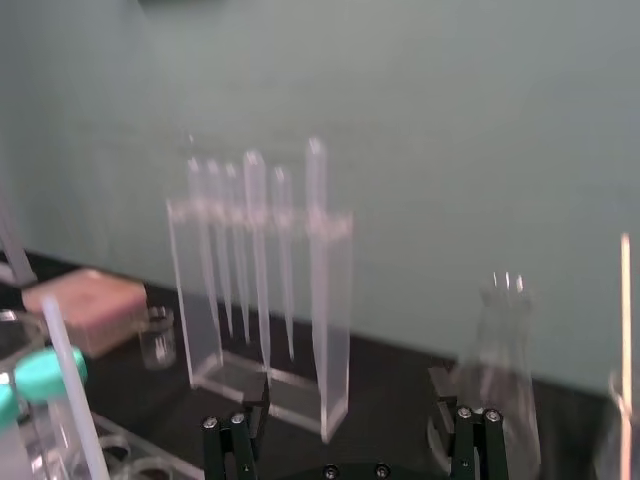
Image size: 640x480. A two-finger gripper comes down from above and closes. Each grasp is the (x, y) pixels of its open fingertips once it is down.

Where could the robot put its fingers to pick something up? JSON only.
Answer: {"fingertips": [[131, 350], [186, 336]]}

